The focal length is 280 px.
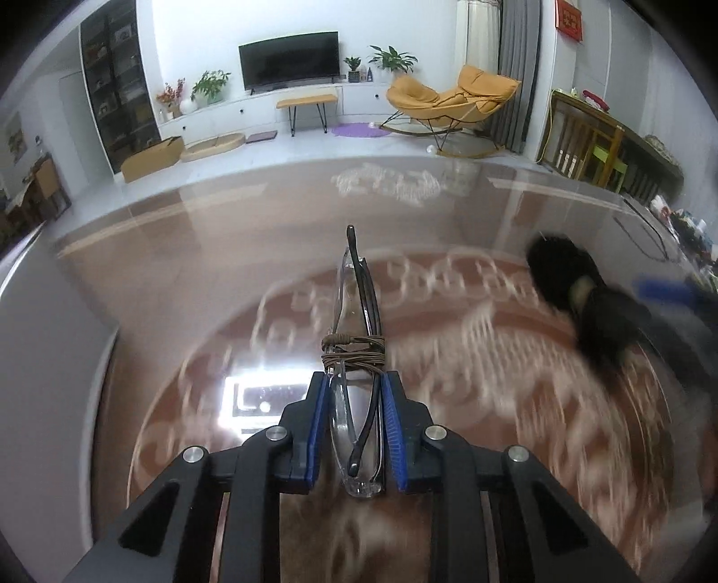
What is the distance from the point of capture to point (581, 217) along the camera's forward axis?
0.240 metres

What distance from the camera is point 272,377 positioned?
0.135 m

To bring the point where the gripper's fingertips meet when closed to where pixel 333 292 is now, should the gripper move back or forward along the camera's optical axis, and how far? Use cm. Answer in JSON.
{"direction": "forward", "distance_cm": 3.8}

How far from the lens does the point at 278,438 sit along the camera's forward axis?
72 mm

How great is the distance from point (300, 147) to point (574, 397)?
2.121 m

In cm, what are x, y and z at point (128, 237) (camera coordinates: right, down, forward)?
(-25.8, -8.5, 23.4)

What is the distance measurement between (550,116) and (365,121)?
160.8 cm

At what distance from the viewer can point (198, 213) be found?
244 millimetres

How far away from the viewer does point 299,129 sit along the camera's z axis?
80.16 inches

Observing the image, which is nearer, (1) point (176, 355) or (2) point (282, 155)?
(1) point (176, 355)

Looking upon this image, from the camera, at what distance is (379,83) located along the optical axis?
1809 mm

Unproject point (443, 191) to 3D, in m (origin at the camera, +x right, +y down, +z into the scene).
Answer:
(0.092, -0.121, 0.250)

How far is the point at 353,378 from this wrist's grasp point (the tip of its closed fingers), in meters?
0.002

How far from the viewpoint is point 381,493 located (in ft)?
0.325

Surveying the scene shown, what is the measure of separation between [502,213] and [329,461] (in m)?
0.255

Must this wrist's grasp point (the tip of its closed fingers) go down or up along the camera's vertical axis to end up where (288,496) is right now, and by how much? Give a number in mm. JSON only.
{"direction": "down", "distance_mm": 46}

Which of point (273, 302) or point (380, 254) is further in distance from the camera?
point (380, 254)

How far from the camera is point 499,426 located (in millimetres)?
114

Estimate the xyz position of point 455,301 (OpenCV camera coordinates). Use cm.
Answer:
(6.4, -0.6, 16.2)

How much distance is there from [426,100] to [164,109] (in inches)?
96.28

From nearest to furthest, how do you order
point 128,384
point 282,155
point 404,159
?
1. point 128,384
2. point 404,159
3. point 282,155

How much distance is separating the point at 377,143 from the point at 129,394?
6.761 feet

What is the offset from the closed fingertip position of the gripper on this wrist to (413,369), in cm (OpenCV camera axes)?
(3.2, -0.5, 0.5)

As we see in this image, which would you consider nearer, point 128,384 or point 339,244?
point 128,384

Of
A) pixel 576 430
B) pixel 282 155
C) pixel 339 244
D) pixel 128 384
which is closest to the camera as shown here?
pixel 576 430

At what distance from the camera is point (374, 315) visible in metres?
0.152

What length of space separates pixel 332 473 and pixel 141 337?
15.4 cm
